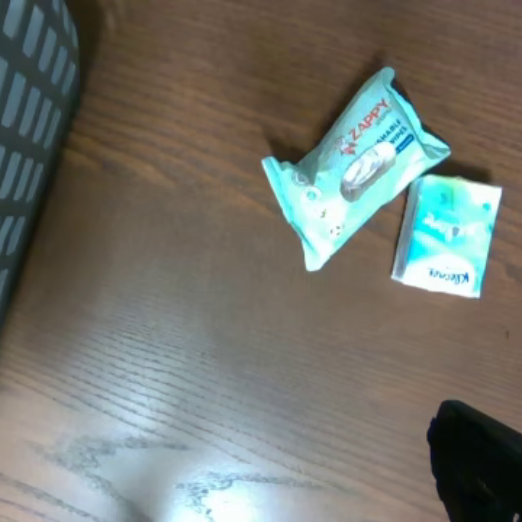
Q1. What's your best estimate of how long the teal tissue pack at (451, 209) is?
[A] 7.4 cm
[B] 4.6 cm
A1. [A]

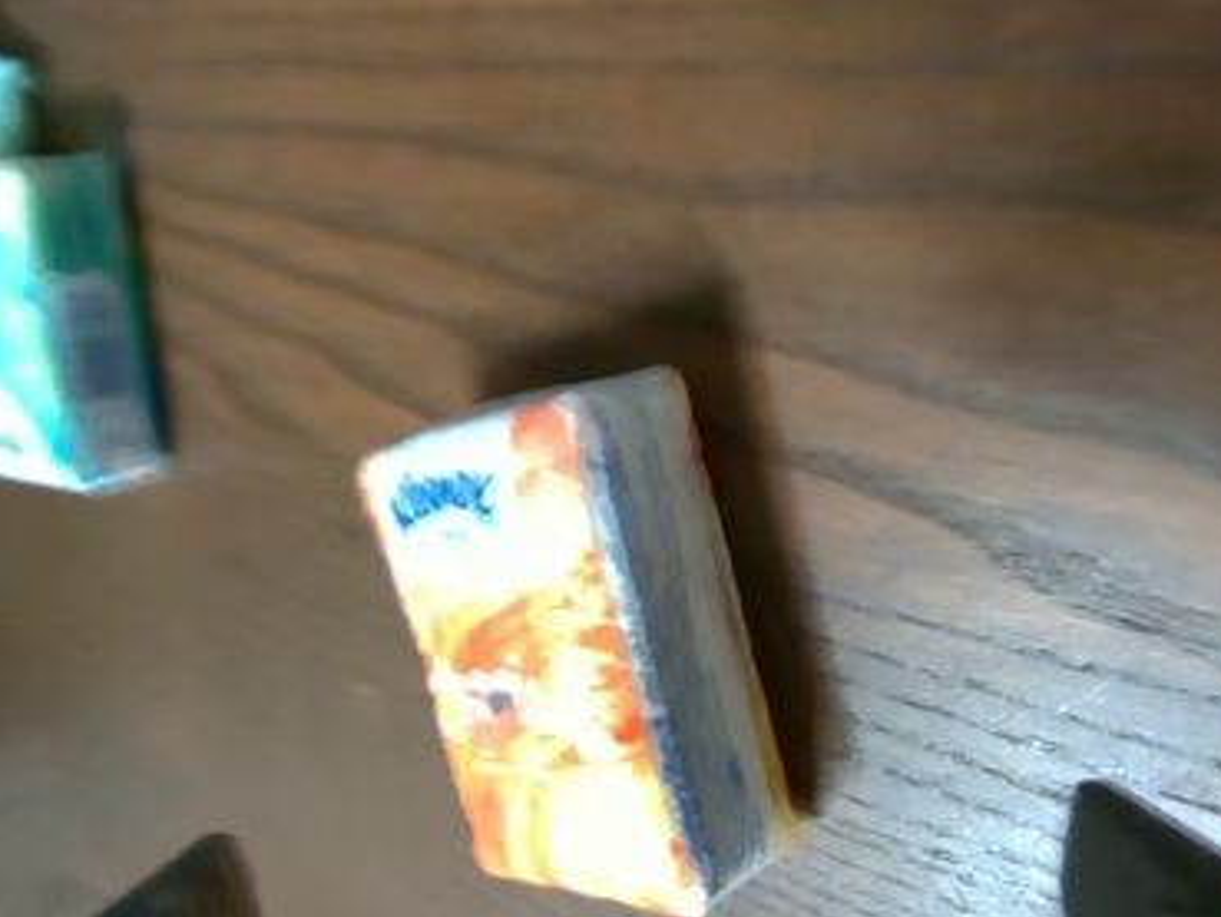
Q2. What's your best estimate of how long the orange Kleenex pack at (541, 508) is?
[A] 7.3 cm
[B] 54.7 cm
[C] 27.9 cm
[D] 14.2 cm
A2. [A]

